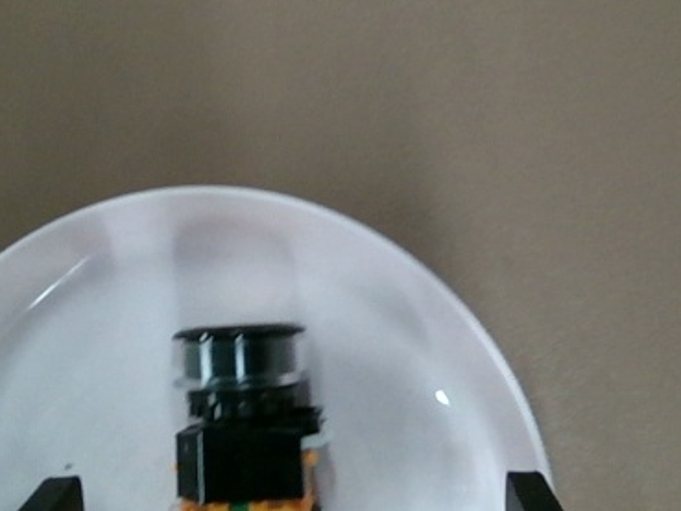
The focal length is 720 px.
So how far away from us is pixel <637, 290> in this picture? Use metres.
It's about 0.203 m away.
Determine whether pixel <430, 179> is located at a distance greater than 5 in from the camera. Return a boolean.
true
